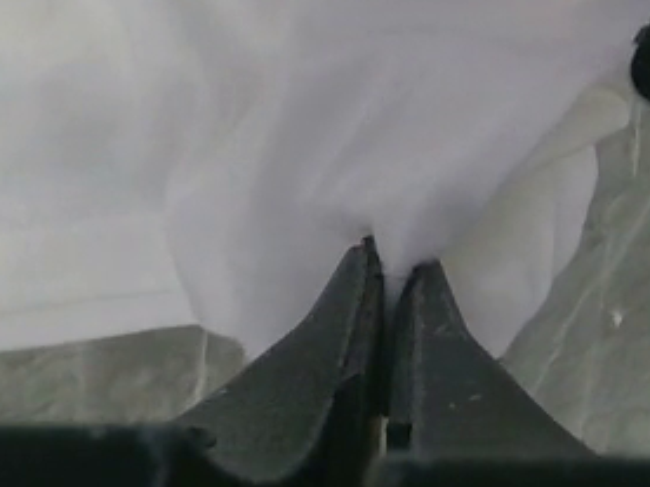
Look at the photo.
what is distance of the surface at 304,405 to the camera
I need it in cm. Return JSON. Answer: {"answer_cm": 8.7}
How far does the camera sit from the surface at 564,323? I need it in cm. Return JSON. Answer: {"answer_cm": 28.5}
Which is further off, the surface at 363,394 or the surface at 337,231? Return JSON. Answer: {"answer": "surface at 337,231"}
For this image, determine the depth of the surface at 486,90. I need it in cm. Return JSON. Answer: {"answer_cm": 16.9}
